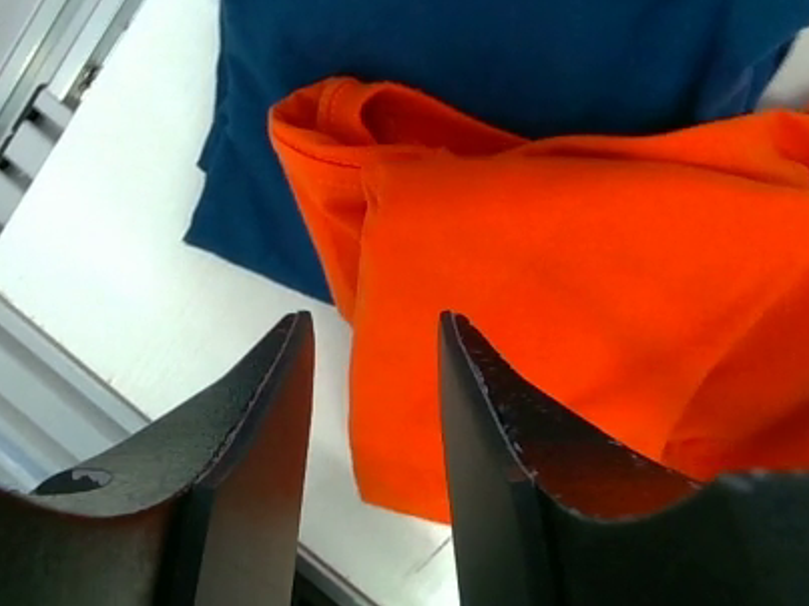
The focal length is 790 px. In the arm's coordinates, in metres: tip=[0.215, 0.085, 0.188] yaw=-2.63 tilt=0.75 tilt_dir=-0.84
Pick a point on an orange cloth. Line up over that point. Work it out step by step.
Orange cloth: pixel (741, 293)
Where the gripper would land: (438, 247)
Gap right in the picture ≈ 0.089 m
Gap up in the picture ≈ -0.013 m
Picture right, in the arm's axes = (cos(yaw), sin(yaw)) = (cos(-2.63), sin(-2.63)) = (-0.872, -0.490)
Picture up, in the arm's axes = (-sin(yaw), cos(yaw)) = (0.490, -0.872)
Move = gap right · picture right + gap up · picture up = 0.089 · (-0.872, -0.490) + (-0.013) · (0.490, -0.872) = (-0.084, -0.032) m
New position = tip + move = (0.215, 0.085) + (-0.084, -0.032) = (0.131, 0.053) m
Length of the move = √((-0.084)² + (-0.032)²) = 0.090 m
Lined up to begin with (within 0.02 m)? 0.090 ≥ 0.02, so no
